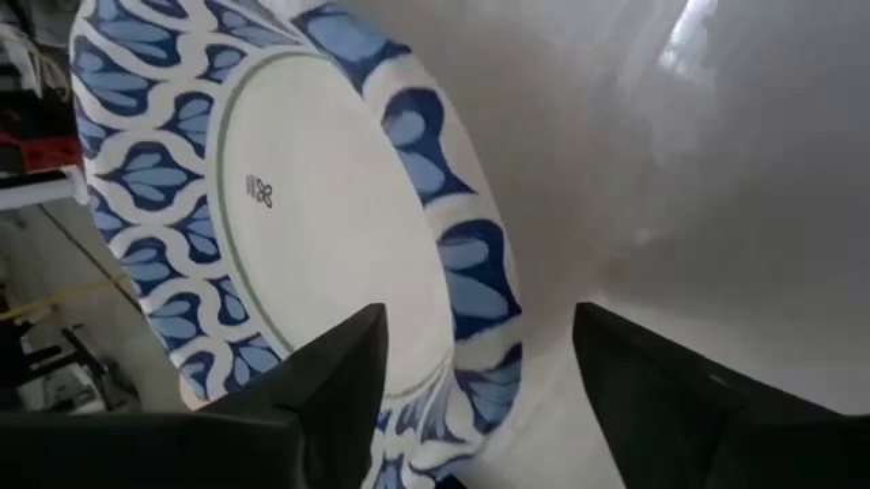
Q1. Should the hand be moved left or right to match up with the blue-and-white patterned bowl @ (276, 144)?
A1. Left.

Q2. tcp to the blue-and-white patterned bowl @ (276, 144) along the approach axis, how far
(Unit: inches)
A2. 2.5 inches.

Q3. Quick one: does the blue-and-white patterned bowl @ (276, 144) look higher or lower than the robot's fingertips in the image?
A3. Higher.

